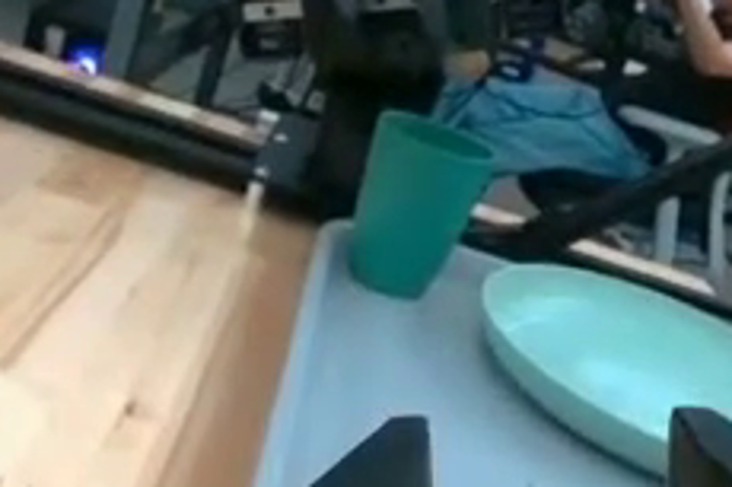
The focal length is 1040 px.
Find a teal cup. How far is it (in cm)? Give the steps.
Pixel: (431, 160)
Opposite edges: (386, 294), (443, 125)
Span in pixels = √((443 - 386)² + (294 - 125)²) = 178 px
Real span ≈ 11.6 cm
Distance from the camera = focal length × real span / span in pixels = 1040 × 11.6 / 178 = 67.8 cm
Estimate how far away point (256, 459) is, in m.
0.44
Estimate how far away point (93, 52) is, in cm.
269.0
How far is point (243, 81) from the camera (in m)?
3.21
